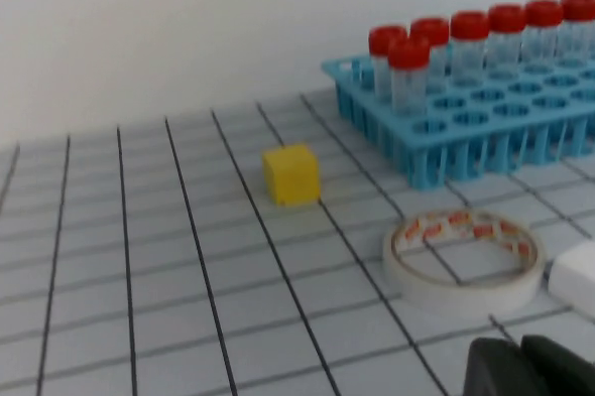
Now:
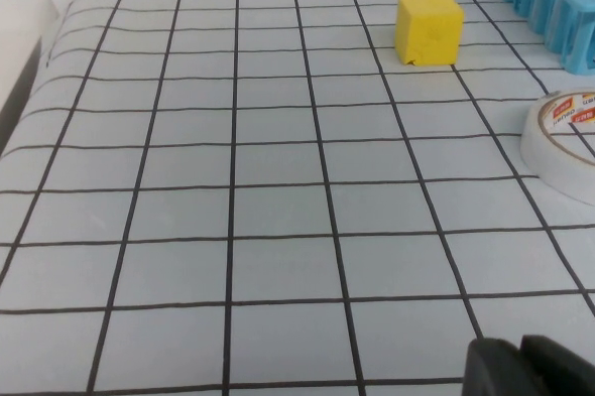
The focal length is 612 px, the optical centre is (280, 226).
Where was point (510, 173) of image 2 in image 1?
[377, 296]
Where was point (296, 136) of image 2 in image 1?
[189, 291]
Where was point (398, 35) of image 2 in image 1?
[268, 184]
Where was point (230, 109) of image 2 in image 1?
[124, 275]
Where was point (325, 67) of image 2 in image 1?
[207, 217]
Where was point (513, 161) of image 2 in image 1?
[379, 285]
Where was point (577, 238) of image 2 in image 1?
[439, 350]
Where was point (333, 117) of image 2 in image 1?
[220, 266]
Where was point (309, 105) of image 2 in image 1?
[196, 258]
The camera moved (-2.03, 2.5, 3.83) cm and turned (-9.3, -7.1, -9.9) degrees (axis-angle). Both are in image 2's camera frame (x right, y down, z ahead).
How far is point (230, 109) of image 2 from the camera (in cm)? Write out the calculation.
Match in image 1: (124, 275)
Lens distortion: small
With the camera's turn undone = (124, 275) rotated by (9.3, 7.1, 9.9) degrees = (205, 155)
Parallax in y = 155 - 109 = 46 px
Pixels from centre = 155 - 226 = -71 px
Depth = (focal length * move down - pixels from centre * move ahead) / parallax = (612 * 2.5 - (-71) * 3.83) / 46 = (1530 - (-271.93)) / 46 = 1801.93 / 46 = 39.2 cm
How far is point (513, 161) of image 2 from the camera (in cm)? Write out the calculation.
Match in image 1: (379, 285)
Lens distortion: small
With the camera's turn undone = (379, 285) rotated by (9.3, 7.1, 9.9) degrees = (455, 209)
Parallax in x = 455 - 513 = -58 px
Pixels from centre = 455 - 280 = 175 px
Depth = (focal length * move right - pixels from centre * move ahead) / parallax = (612 * (-2.03) - 175 * 3.83) / (-58) = (-1242.36 - 670.25) / (-58) = -1912.61 / (-58) = 33.0 cm
